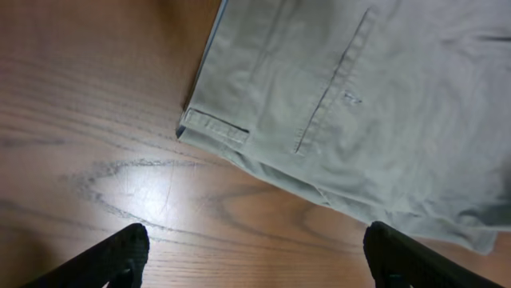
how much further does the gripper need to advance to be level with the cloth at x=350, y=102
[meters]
Around 0.156 meters forward.
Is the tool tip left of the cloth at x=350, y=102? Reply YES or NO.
YES.
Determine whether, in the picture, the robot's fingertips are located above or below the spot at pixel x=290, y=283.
In the picture, the robot's fingertips are above the spot at pixel x=290, y=283.
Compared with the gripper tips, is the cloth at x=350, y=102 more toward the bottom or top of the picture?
The cloth at x=350, y=102 is nearer the top of the picture than the gripper tips.
